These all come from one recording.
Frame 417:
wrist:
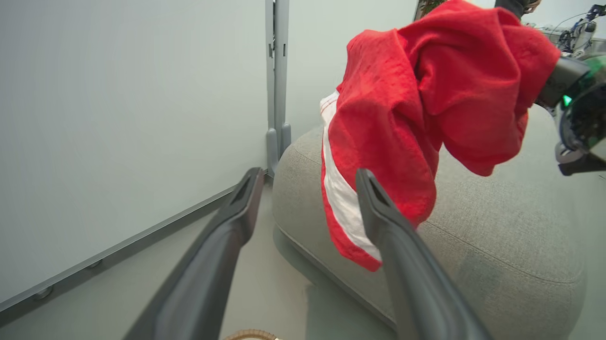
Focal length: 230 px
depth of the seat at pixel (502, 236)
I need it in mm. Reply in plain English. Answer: I'd estimate 314 millimeters.
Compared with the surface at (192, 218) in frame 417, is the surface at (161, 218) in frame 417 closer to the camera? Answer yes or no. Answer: yes
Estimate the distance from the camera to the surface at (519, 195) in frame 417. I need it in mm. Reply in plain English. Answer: About 365 millimeters from the camera.
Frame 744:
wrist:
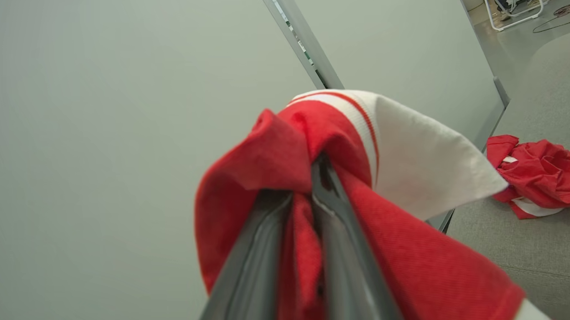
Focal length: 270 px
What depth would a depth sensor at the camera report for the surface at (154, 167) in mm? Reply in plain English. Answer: It's about 465 millimeters away.
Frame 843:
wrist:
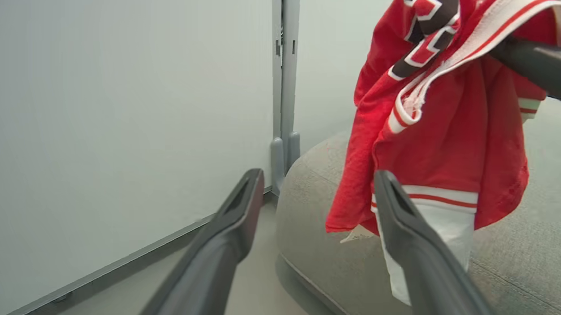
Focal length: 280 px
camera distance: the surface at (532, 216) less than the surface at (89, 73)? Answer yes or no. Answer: yes
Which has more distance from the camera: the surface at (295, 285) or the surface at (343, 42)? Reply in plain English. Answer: The surface at (343, 42) is further.
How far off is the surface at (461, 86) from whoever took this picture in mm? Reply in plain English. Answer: Its depth is about 181 millimeters.
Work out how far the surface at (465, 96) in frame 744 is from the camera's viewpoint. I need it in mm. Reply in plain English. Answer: The depth is 1022 millimeters.
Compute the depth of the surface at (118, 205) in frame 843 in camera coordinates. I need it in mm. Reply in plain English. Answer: Maybe 586 millimeters.
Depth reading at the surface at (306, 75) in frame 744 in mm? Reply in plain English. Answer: The surface at (306, 75) in frame 744 sits about 627 millimeters away.
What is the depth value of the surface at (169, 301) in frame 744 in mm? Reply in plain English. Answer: It's about 482 millimeters away.
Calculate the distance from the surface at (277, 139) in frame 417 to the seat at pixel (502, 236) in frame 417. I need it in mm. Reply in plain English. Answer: They're about 679 millimeters apart.
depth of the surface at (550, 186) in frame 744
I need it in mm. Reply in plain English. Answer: 373 millimeters or so.
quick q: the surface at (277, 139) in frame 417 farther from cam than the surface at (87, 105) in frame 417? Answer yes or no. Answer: yes
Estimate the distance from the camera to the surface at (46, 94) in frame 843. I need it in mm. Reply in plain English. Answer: About 447 millimeters from the camera.
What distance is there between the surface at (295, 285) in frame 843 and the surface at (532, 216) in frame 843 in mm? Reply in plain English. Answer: Around 500 millimeters.
